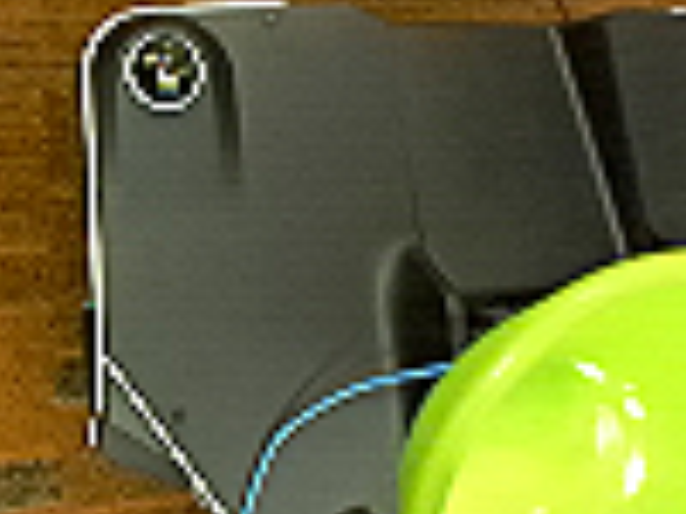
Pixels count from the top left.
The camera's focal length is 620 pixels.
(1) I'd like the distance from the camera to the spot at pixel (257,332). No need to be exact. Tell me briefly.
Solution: That's 0.42 m.
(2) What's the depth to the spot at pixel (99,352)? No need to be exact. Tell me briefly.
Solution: The spot at pixel (99,352) sits about 0.39 m away.
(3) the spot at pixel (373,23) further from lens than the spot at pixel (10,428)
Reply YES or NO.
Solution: NO
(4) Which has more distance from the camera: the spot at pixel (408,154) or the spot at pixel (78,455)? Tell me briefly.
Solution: The spot at pixel (78,455), it's more distant.
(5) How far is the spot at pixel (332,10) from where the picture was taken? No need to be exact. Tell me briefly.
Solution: Roughly 0.48 m.
